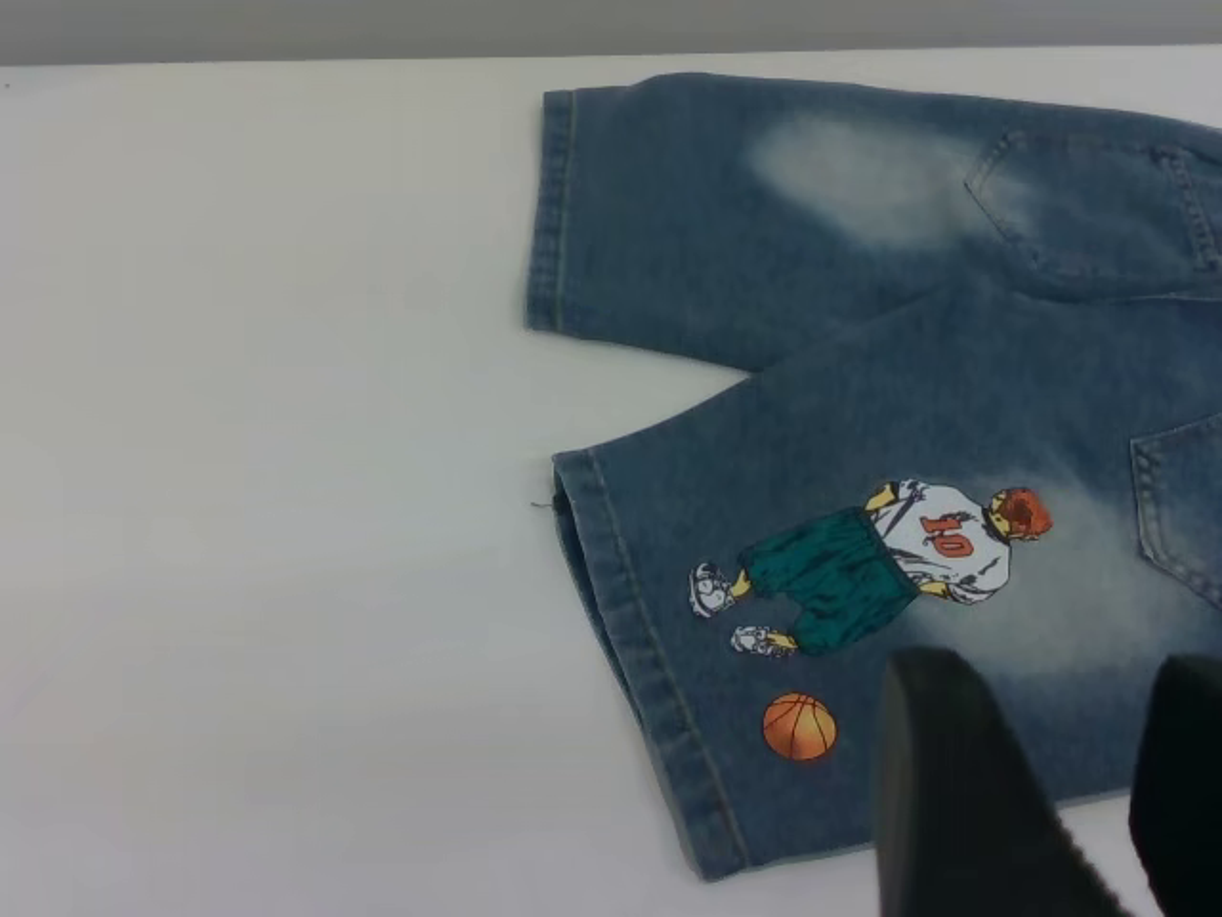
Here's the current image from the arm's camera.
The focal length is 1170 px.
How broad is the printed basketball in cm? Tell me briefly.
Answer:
The width across the printed basketball works out to 2.7 centimeters.
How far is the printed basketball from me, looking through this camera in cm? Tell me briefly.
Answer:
From where the picture was taken, the printed basketball is about 45.4 centimeters away.
